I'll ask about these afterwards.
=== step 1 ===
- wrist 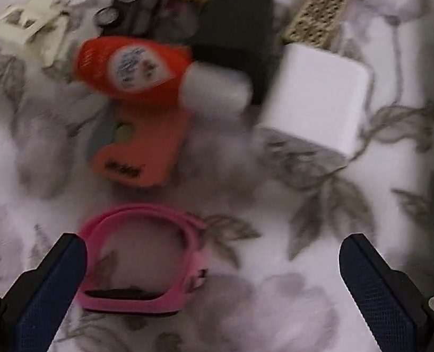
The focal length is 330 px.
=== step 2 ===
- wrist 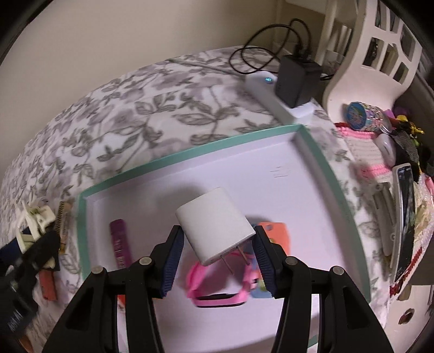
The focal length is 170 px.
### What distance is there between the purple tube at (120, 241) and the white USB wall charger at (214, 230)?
11.8 cm.

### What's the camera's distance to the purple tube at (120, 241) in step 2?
15.1 cm.

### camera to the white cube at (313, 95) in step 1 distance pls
12.3 cm.

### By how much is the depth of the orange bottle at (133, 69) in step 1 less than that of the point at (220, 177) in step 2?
6.2 cm.

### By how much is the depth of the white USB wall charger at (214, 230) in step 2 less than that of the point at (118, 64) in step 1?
2.0 cm.

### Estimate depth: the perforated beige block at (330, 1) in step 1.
14.6 cm.

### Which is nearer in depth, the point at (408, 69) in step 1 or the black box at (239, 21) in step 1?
The black box at (239, 21) in step 1.

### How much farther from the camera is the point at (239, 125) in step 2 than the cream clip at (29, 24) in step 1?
5.3 cm.

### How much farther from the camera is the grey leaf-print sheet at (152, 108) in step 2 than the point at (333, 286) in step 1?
10.7 cm.

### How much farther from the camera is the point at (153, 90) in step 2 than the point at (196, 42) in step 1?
14.2 cm.

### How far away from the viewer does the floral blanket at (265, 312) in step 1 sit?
13.2 cm.

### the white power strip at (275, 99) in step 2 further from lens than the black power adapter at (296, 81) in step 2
Yes.

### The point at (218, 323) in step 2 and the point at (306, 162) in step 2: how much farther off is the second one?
5.8 cm.

